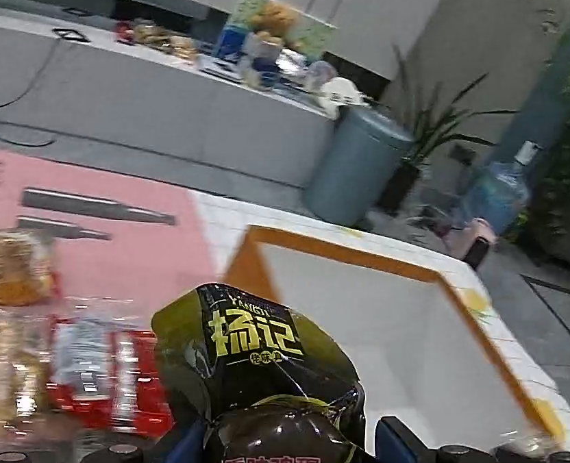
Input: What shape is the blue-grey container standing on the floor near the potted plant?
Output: It is roughly cylindrical.
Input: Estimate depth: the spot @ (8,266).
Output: Approx. 1.1 ft.
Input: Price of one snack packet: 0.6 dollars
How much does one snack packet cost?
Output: One snack packet costs 0.6 dollars.
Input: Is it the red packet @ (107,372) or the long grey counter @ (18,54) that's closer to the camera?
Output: The red packet.
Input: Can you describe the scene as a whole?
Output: A dark packet with yellow lettering is held up close to the camera, in front of an open white box with orange-brown edges. Other packaged items lie to the left on and around a pink surface. Behind them are a long pale counter with assorted items on top, a blue-grey container, a leafy plant and a large blue water bottle.
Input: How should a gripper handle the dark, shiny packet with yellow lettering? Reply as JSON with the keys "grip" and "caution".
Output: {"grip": "hold it gently but firmly by its sides", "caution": "avoid squeezing hard or puncturing the wrapper"}
